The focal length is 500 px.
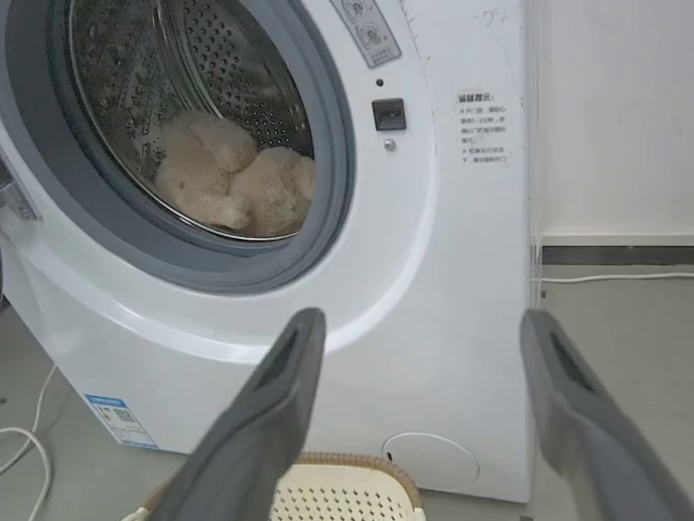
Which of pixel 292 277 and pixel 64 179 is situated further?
pixel 64 179

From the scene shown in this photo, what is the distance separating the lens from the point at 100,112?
22.87 inches

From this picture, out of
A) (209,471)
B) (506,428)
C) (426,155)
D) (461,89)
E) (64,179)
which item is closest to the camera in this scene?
(209,471)

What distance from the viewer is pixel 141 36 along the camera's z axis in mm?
749

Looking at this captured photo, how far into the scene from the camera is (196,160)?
2.160ft

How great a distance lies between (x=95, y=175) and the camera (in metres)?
0.56

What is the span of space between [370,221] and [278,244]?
6.67 inches

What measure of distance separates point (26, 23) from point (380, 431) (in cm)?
50.2

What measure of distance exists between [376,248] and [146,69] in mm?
477

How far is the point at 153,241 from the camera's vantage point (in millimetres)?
559

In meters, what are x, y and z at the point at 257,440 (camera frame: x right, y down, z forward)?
(-0.014, 0.028, 0.077)

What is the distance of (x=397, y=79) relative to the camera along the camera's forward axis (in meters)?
0.34

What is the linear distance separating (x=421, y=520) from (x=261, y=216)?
390 mm

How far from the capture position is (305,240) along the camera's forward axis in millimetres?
441

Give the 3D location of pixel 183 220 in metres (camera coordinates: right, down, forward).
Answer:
(-0.190, -0.047, 0.609)

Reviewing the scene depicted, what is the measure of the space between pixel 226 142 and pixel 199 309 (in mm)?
225

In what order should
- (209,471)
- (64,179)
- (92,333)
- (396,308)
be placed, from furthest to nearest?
(92,333)
(64,179)
(396,308)
(209,471)

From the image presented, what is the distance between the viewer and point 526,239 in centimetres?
35.1

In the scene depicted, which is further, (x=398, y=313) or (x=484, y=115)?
(x=398, y=313)

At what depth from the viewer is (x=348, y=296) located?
0.47 metres

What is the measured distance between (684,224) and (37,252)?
0.96m

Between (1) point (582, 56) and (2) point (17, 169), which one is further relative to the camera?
(1) point (582, 56)

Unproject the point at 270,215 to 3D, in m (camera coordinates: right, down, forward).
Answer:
(-0.094, -0.056, 0.629)
